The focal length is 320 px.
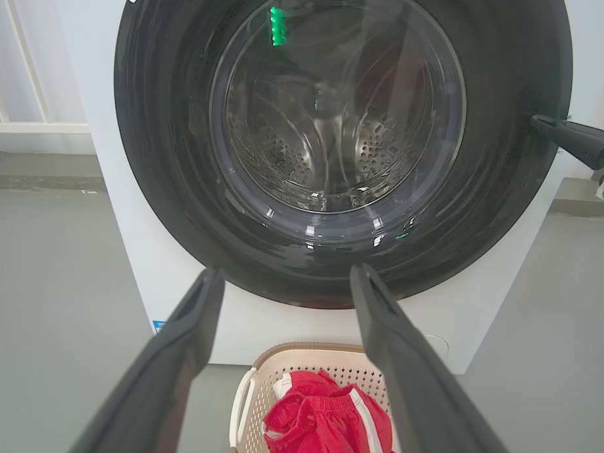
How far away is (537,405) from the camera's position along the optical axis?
572 mm

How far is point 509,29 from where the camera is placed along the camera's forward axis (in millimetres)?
304

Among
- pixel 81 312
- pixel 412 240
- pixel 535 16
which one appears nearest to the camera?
pixel 535 16

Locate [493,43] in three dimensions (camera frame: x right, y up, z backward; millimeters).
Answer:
(193, 184, -318)

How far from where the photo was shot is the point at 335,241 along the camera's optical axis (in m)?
0.447

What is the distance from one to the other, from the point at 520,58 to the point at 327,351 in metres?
0.457

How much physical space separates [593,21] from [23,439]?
0.912 meters

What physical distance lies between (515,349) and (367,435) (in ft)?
1.461

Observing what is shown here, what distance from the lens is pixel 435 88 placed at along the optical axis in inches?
14.57

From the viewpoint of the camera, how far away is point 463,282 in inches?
17.90

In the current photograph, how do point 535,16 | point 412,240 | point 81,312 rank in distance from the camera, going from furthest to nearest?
1. point 81,312
2. point 412,240
3. point 535,16

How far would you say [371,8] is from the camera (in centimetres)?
32.8

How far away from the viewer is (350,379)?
522 mm

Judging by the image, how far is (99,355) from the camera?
59.5 centimetres

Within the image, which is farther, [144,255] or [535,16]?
[144,255]

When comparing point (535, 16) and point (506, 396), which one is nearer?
point (535, 16)

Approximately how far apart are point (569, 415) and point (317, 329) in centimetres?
50.6

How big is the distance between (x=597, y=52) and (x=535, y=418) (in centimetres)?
59.9

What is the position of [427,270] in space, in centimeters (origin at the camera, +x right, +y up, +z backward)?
(17.4, -6.1, -43.4)

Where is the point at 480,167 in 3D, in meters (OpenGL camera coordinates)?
(0.215, 0.071, -0.383)

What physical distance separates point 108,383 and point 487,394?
715mm

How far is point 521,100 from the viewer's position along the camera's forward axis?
0.335 metres

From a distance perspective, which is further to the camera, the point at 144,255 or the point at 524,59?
the point at 144,255
